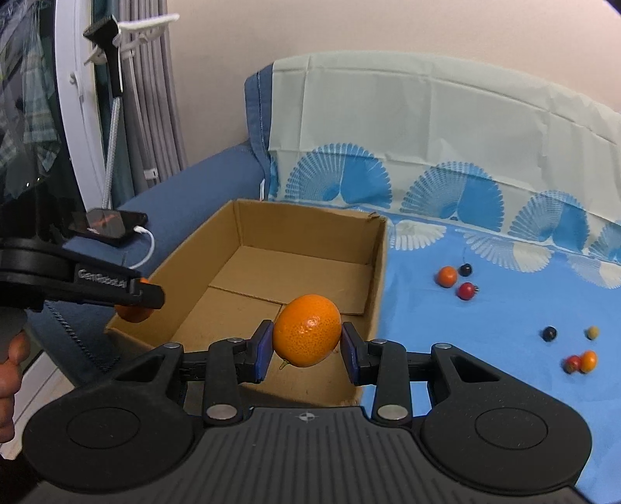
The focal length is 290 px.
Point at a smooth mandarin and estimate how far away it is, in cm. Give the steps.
Position in the image: (307, 330)
Opposite edges: (301, 367), (312, 294)
Span in pixels = √((312 - 301)² + (367 - 294)²) = 74 px
True span ≈ 3.5 cm
Depth = focal length · true span / span in pixels = 290 · 3.5 / 74 = 13.7 cm
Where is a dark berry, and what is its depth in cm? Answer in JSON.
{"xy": [549, 333], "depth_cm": 35.9}
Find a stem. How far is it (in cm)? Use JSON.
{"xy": [477, 289], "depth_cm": 45.8}
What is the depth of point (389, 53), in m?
0.547
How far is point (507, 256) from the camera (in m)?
0.552
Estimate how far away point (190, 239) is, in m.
0.412
